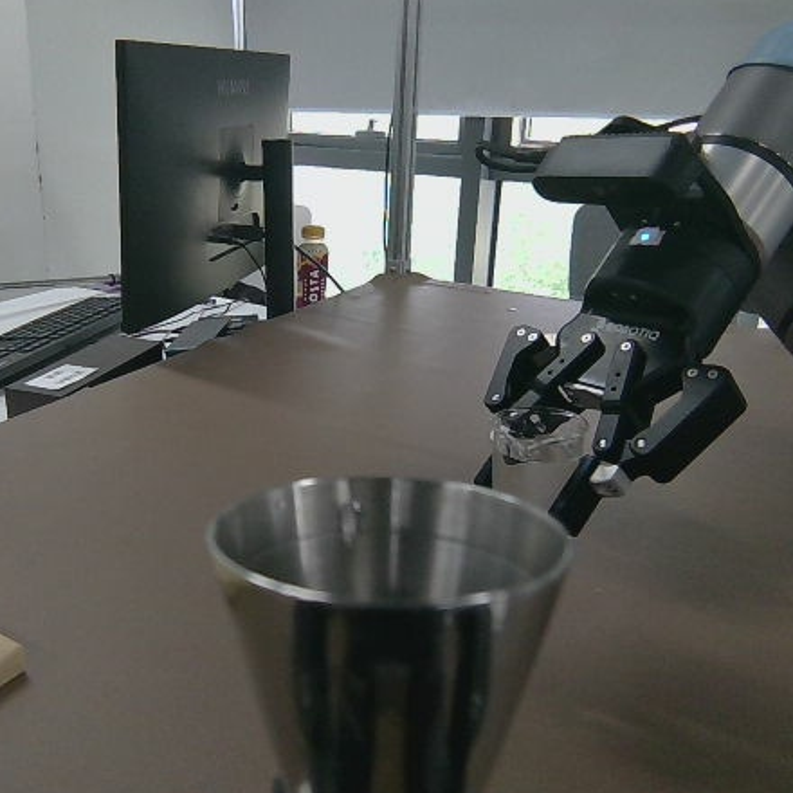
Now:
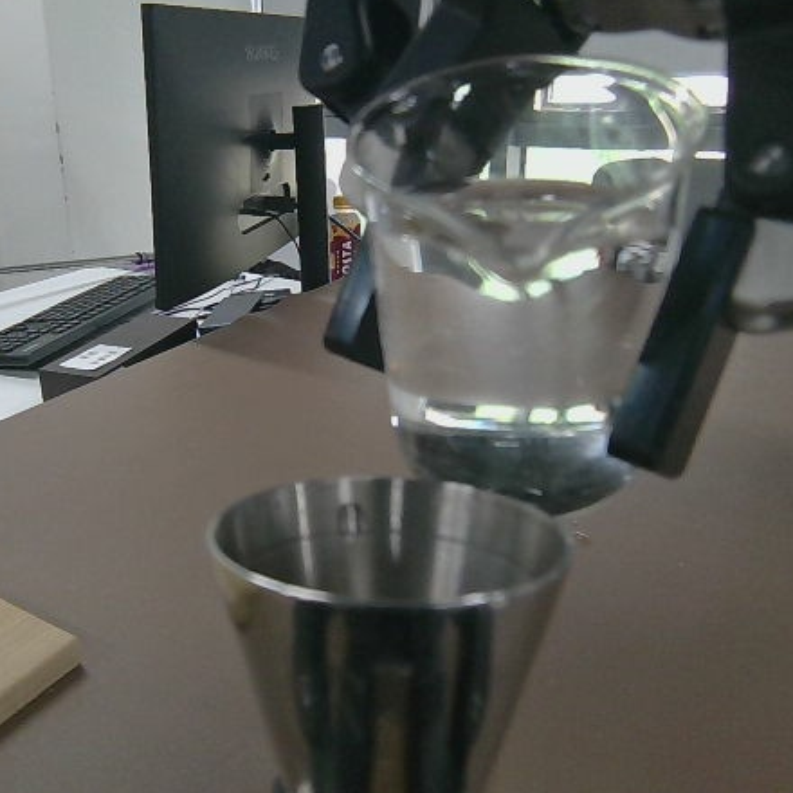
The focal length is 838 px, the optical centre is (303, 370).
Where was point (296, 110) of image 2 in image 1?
[265, 144]
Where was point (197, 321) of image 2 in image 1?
[164, 344]
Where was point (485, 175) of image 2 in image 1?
moved
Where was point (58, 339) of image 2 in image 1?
[26, 358]
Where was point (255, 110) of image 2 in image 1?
[225, 142]
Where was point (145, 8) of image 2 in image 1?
[118, 43]
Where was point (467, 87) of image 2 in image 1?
moved
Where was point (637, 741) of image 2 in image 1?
[542, 751]
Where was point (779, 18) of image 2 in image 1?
moved
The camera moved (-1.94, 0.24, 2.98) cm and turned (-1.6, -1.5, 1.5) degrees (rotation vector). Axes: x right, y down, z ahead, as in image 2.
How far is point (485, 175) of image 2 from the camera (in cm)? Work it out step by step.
Same point in image 1: it moved, so can't triangulate
Estimated depth ~ 12.1 cm
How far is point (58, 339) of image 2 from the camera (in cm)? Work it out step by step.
Same point in image 1: (26, 358)
Lens distortion: small
Corrected for the turn = (26, 358) rotated by (1.6, 1.5, -1.5) degrees = (49, 342)
Parallax in x = 49 - 58 = -9 px, too small to triangulate
Estimated depth ~ 117.9 cm
